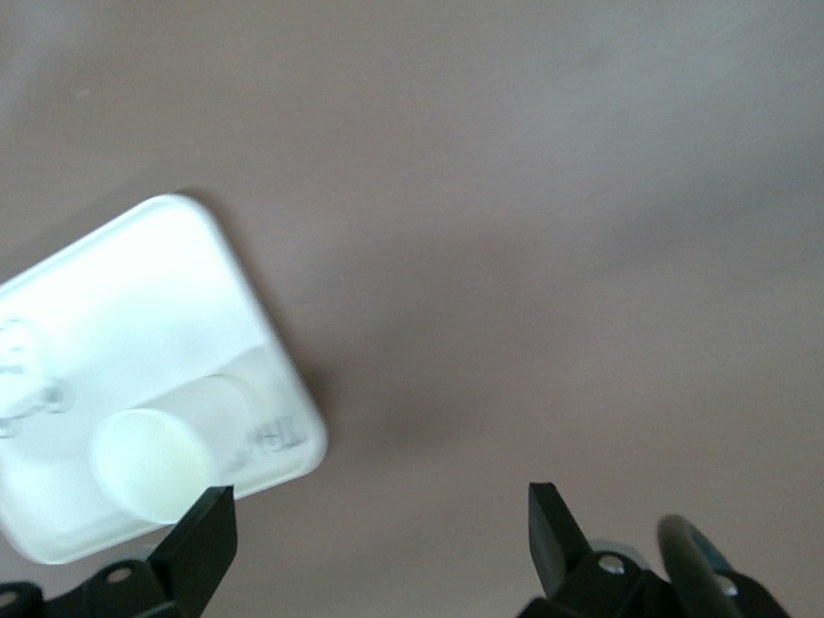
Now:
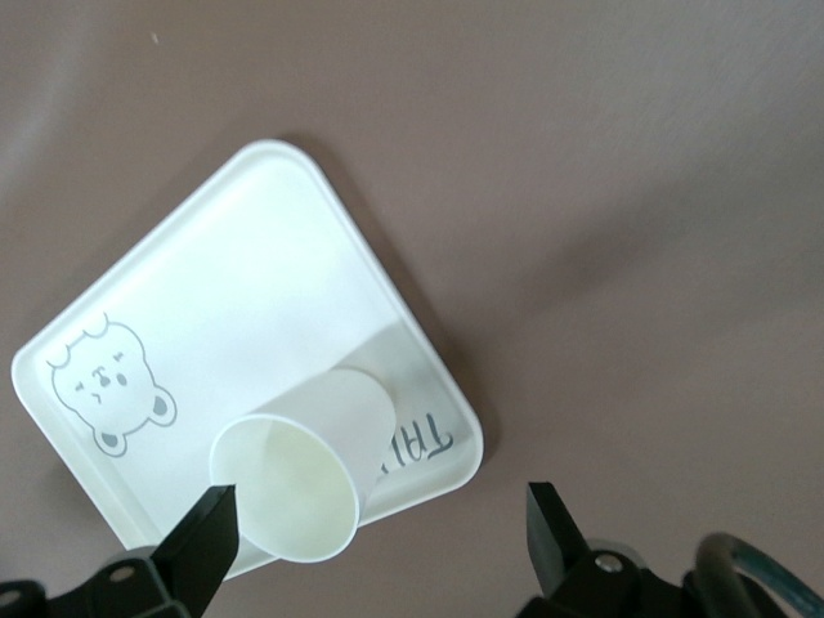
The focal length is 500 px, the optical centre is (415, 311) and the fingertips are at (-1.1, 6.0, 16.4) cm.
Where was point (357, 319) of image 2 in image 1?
[232, 339]
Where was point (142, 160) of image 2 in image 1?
[55, 190]
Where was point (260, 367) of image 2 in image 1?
[146, 370]
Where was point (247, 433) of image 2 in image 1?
[132, 424]
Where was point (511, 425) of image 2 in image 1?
[352, 428]
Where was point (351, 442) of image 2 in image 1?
[219, 436]
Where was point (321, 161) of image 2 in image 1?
[216, 213]
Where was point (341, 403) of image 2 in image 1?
[210, 405]
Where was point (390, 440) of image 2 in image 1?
[252, 435]
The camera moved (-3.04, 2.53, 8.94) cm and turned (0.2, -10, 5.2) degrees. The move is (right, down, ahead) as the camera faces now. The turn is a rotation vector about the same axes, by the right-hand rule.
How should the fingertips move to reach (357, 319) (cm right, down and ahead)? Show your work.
Match in image 1: (232, 339)
Lens distortion: small
Corrected for the turn = (232, 339) rotated by (-0.2, 10, -5.2) degrees = (329, 351)
Parallax in y = 351 - 319 = 32 px
Pixels from centre = 351 - 311 = 40 px
Depth = (focal length * move down - pixels from centre * move ahead) / parallax = (500 * 2.53 - 40 * 8.94) / 32 = (1265 - 357.6) / 32 = 907.4 / 32 = 28.4 cm
Right of the camera = (x - centre x) * depth / focal length = (357 - 415) * 28.4 / 500 = -3.3 cm
Down from the camera = (y - centre y) * depth / focal length = (319 - 311) * 28.4 / 500 = 0.5 cm
From the fingertips = (right, down, depth) - fingertips = (-3.3, 0.5, 28.4) - (-1.1, 6.0, 16.4) = (-2.2, -5.5, 12.0) cm
Is that point where the fingertips would close? no
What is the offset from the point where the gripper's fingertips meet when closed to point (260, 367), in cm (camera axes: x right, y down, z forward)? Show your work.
Match in image 1: (146, 370)
Lens distortion: small
Corrected for the turn = (146, 370) rotated by (-0.2, 10, -5.2) degrees = (256, 386)
Parallax in y = 386 - 367 = 19 px
Pixels from centre = 386 - 311 = 75 px
Depth = (focal length * move down - pixels from centre * move ahead) / parallax = (500 * 2.53 - 75 * 8.94) / 19 = (1265 - 670.5) / 19 = 594.5 / 19 = 31.3 cm
Right of the camera = (x - centre x) * depth / focal length = (260 - 415) * 31.3 / 500 = -9.7 cm
Down from the camera = (y - centre y) * depth / focal length = (367 - 311) * 31.3 / 500 = 3.5 cm
From the fingertips = (right, down, depth) - fingertips = (-9.7, 3.5, 31.3) - (-1.1, 6.0, 16.4) = (-8.6, -2.5, 14.9) cm
Is that point where the fingertips would close? no
